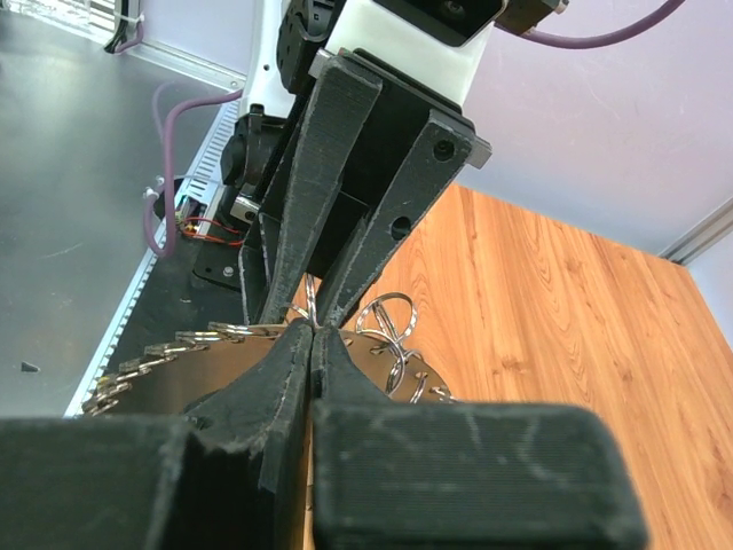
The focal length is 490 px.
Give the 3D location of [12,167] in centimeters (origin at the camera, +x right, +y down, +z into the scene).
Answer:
(-36.6, -11.1, 47.9)

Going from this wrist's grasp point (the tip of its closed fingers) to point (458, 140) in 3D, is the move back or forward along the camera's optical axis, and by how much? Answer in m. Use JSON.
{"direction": "forward", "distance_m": 0.030}

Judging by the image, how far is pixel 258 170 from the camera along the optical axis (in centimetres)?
43.7

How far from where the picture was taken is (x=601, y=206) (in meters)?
0.884

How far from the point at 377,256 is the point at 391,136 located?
0.148ft

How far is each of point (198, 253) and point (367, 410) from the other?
1.633 ft

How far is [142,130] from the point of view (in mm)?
589

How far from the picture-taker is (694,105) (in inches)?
29.31

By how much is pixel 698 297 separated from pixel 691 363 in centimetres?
18.2

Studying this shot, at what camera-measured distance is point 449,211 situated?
73.5cm

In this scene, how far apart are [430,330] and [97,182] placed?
401 millimetres

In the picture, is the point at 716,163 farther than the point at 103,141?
Yes

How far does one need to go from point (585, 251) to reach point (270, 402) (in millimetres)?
816

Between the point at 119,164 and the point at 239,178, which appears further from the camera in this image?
the point at 119,164

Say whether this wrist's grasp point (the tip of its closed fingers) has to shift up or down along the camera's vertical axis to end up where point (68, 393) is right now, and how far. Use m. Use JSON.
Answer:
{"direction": "down", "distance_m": 0.077}

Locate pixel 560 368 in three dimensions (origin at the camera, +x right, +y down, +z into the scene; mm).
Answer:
(236, 114, 616)

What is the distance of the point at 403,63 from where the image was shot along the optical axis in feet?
0.593

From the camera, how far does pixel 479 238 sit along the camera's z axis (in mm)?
719

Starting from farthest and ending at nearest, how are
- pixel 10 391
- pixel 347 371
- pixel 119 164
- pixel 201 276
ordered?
1. pixel 119 164
2. pixel 201 276
3. pixel 10 391
4. pixel 347 371

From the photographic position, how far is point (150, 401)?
0.154 metres

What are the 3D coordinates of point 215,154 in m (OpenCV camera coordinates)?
(-0.191, -0.153, 0.610)

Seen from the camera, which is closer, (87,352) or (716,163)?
(87,352)

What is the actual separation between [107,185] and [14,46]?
27.0cm

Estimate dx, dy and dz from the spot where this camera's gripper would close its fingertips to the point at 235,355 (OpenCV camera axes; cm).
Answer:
(-2.5, 0.8, 0.2)

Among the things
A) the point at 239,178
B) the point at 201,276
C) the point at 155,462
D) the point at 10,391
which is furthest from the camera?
the point at 201,276

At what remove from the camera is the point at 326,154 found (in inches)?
6.95

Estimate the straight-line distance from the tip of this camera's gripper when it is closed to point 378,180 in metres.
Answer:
0.071
